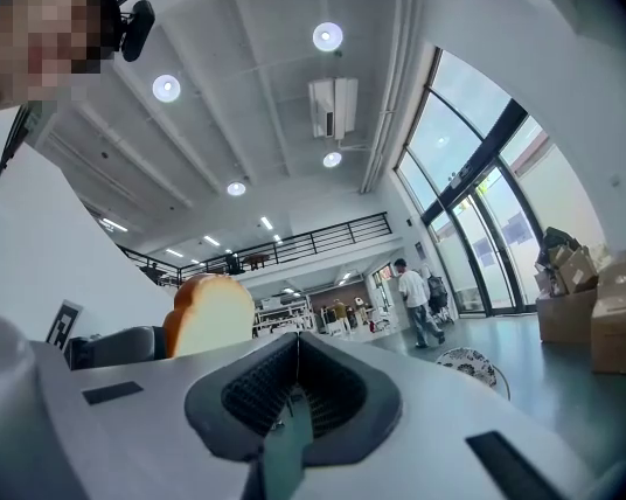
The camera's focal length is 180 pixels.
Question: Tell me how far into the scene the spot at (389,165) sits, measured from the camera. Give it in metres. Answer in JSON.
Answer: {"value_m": 4.720}

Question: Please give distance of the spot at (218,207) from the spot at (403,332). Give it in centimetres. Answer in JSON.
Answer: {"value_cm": 742.3}

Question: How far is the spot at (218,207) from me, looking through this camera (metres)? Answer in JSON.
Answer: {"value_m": 6.087}

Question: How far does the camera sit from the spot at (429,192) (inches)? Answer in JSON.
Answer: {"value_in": 152.4}

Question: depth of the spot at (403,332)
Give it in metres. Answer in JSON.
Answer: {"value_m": 4.355}

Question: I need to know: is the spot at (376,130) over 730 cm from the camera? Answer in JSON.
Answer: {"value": false}

